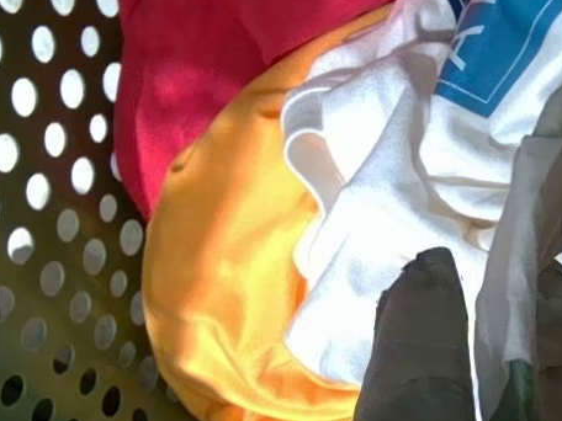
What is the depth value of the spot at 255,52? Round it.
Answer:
roughly 15 inches
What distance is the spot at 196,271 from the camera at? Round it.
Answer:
roughly 15 inches
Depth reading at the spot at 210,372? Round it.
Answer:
roughly 16 inches
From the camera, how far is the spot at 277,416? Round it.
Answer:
roughly 15 inches
